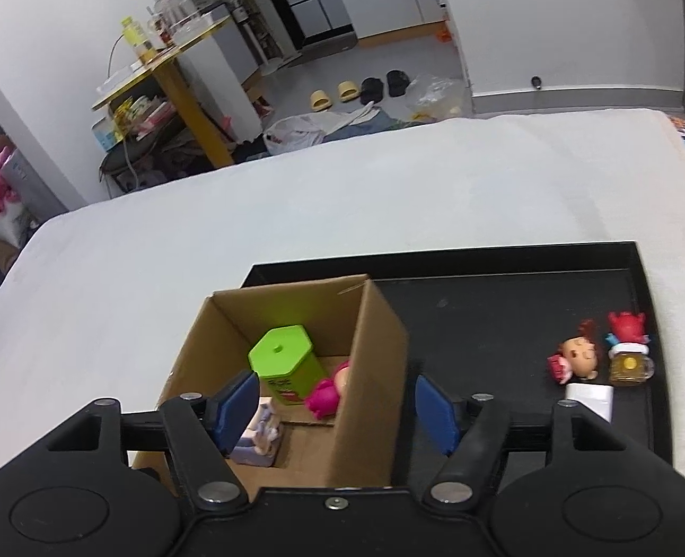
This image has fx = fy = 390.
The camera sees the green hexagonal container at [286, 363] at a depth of 30.2 cm.
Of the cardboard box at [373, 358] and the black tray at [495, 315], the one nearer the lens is the cardboard box.
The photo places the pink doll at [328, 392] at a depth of 29.4 cm.
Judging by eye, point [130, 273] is 62.9 cm from the camera.
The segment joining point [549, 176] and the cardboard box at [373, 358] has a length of 31.7 cm.
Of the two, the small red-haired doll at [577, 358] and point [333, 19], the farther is point [333, 19].
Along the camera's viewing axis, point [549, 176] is 40.5 cm out.
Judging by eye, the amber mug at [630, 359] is 23.0 cm from the camera.
